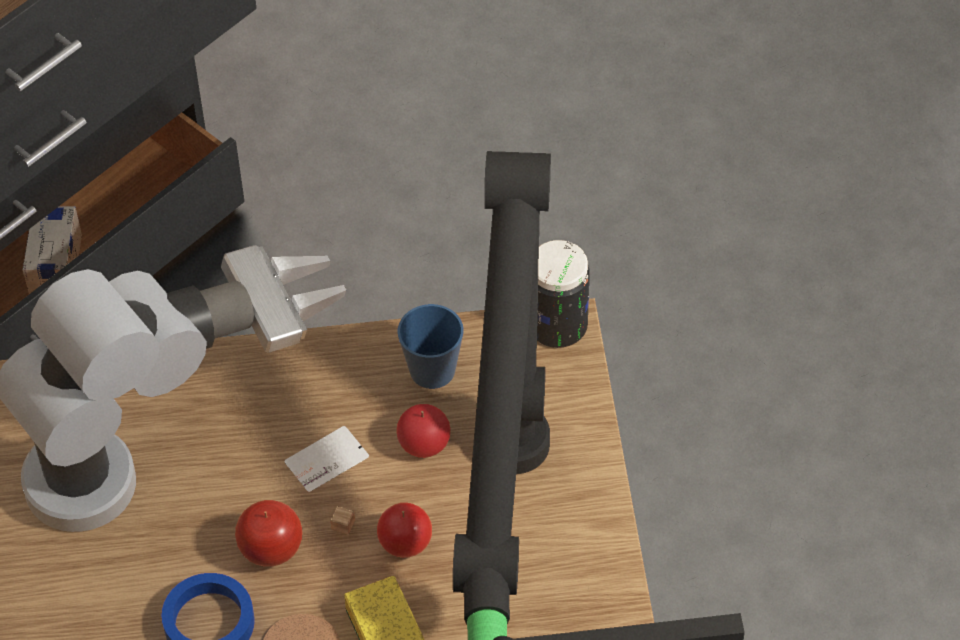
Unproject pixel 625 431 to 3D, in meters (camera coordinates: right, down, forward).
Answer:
(0.215, 0.165, 3.699)

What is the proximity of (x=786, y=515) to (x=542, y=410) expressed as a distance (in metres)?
0.88

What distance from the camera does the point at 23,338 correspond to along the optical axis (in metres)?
3.69

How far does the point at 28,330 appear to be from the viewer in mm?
3689

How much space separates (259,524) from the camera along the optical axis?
2.81 meters

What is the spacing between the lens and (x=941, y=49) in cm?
413.9

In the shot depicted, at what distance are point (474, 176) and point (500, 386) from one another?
4.451 feet

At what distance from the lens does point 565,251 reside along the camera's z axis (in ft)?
9.71

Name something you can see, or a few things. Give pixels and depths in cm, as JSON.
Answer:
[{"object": "card", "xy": [326, 458], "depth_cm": 294.2}]

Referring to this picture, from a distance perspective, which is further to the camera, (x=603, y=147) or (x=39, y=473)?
(x=603, y=147)

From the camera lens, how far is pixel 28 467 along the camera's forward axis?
290.0 centimetres

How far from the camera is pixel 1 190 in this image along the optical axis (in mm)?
3291

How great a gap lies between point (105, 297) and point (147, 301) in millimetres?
116

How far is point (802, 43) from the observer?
415.2cm

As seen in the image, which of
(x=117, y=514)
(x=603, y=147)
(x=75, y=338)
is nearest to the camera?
(x=75, y=338)

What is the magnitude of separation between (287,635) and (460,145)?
139.7cm

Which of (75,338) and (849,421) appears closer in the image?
(75,338)

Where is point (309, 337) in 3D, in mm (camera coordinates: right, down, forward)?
(-208, 21, 3048)
